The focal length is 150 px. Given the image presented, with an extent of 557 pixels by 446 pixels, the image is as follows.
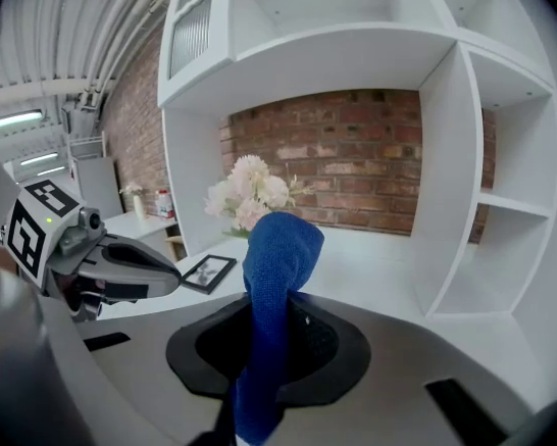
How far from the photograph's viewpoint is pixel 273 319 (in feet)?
0.274

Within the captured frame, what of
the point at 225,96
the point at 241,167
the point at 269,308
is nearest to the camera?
the point at 269,308

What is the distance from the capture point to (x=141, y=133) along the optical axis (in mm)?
919

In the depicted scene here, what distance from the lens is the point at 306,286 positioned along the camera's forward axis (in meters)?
0.366

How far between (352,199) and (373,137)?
0.216 m

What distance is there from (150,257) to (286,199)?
18.3 centimetres

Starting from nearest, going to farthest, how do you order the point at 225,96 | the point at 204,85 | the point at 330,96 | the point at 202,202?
the point at 204,85
the point at 225,96
the point at 330,96
the point at 202,202

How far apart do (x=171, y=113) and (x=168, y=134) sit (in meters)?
0.069

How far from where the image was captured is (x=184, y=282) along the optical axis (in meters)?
0.359

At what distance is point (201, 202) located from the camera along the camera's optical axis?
1.712ft

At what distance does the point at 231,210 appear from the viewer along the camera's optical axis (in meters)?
0.213

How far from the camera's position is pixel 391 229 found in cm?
47.6

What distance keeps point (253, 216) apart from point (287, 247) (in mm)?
82

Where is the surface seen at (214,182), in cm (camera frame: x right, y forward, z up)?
(-25.0, 56.4, 16.0)

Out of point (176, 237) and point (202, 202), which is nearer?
point (202, 202)

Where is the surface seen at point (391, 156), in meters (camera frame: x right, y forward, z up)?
(0.356, 0.401, 0.204)

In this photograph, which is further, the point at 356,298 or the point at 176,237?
the point at 176,237

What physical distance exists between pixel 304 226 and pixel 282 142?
0.507m

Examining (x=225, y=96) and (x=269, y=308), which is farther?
(x=225, y=96)

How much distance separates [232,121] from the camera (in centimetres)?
57.3

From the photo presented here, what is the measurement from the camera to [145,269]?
12.2cm

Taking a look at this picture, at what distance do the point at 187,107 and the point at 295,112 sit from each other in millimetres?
362

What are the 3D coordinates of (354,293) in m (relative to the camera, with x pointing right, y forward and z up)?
(0.179, 0.329, -0.166)
